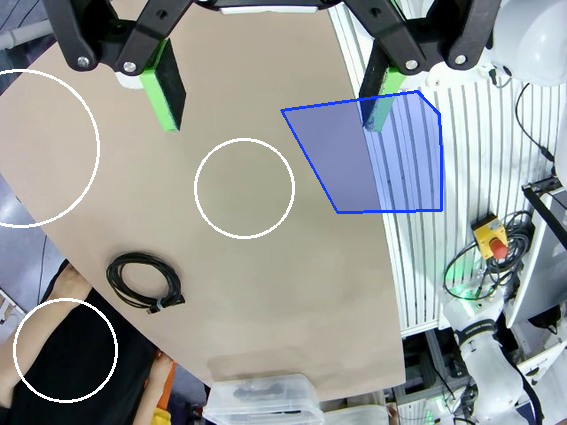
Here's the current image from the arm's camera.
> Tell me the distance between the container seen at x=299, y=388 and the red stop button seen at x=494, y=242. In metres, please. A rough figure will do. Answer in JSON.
{"value_m": 0.61}
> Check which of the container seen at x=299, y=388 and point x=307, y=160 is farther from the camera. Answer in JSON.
{"value": "container seen at x=299, y=388"}
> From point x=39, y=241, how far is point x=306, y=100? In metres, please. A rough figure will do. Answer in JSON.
{"value_m": 2.23}
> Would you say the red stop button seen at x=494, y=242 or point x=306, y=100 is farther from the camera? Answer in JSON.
{"value": "red stop button seen at x=494, y=242"}
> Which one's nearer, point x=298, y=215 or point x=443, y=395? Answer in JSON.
{"value": "point x=298, y=215"}
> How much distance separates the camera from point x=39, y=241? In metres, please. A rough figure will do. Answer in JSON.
{"value_m": 1.76}
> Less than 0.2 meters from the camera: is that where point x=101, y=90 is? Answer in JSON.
{"value": false}
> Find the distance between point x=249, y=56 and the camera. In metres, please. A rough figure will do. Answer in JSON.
{"value_m": 0.34}
